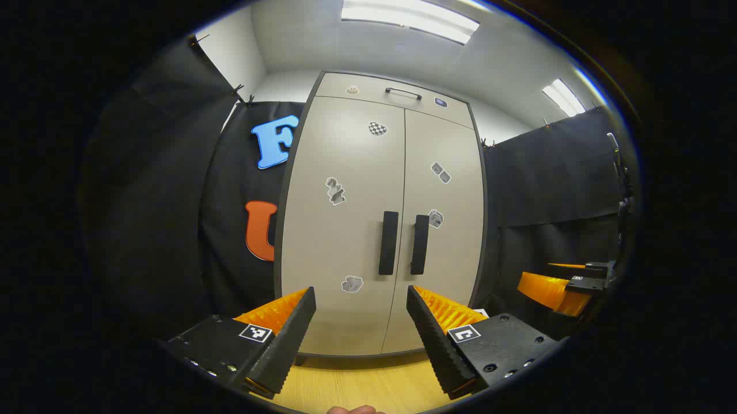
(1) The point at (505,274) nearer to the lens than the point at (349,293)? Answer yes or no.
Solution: no
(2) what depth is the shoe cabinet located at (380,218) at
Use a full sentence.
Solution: The estimated depth of the shoe cabinet located at (380,218) from the camera is 14.5 inches.
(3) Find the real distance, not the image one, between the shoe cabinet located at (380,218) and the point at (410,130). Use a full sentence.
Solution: The segment joining the shoe cabinet located at (380,218) and the point at (410,130) has a length of 10.4 inches.
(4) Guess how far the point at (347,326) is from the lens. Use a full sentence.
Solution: Seen from the camera, the point at (347,326) lies at a depth of 13.3 inches.
